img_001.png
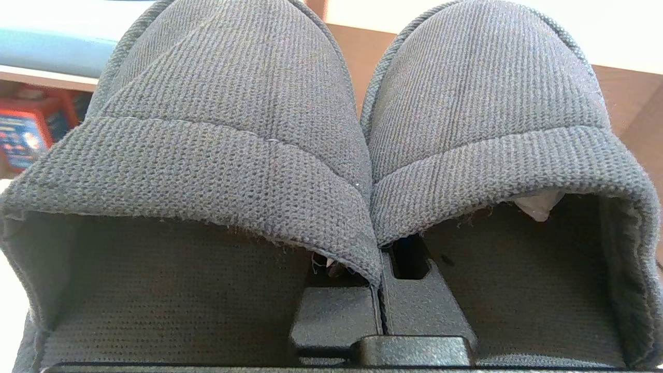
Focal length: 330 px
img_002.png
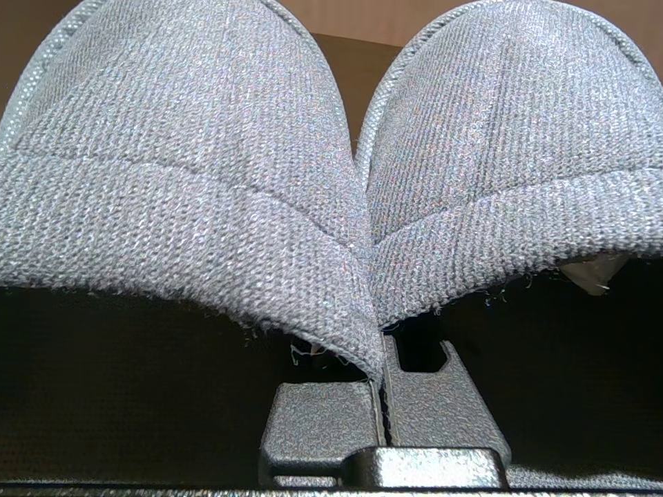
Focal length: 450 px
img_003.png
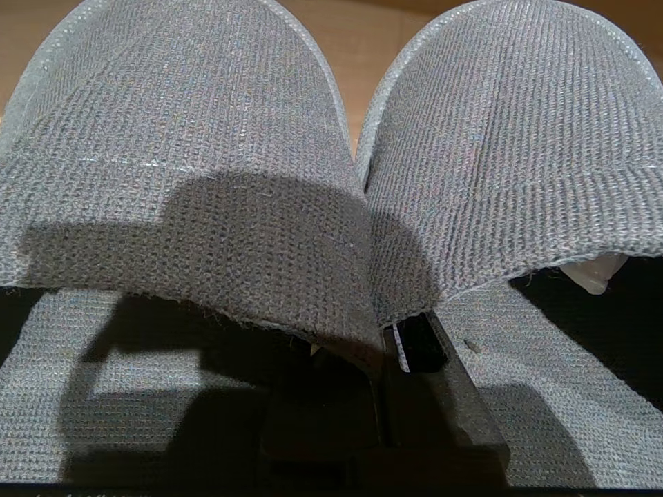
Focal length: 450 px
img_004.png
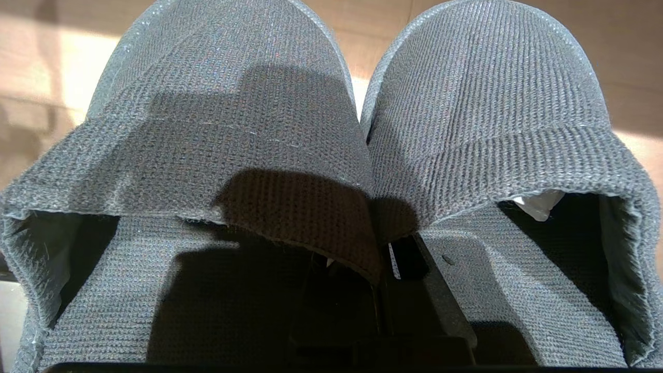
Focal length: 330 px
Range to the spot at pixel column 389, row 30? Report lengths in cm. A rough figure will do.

52 cm

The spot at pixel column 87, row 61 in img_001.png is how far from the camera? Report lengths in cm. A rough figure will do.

64 cm

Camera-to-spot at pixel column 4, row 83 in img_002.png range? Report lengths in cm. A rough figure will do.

67 cm

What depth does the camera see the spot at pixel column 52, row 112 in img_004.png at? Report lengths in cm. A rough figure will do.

51 cm

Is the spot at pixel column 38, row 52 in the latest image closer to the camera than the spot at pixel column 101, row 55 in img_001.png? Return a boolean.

true

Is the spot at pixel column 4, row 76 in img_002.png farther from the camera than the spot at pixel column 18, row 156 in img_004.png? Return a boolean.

true

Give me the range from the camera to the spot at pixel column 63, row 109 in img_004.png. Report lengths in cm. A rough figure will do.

51 cm

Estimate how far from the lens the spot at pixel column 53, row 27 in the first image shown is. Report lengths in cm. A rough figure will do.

61 cm

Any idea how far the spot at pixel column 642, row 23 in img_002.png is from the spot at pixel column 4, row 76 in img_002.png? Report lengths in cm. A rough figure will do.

88 cm

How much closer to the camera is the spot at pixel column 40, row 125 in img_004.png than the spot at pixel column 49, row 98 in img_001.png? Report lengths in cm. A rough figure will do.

34 cm

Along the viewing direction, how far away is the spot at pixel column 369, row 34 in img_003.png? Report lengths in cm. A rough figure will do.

64 cm

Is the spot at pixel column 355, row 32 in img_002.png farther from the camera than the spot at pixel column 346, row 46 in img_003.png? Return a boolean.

false

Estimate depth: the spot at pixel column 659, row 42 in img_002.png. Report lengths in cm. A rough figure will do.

54 cm

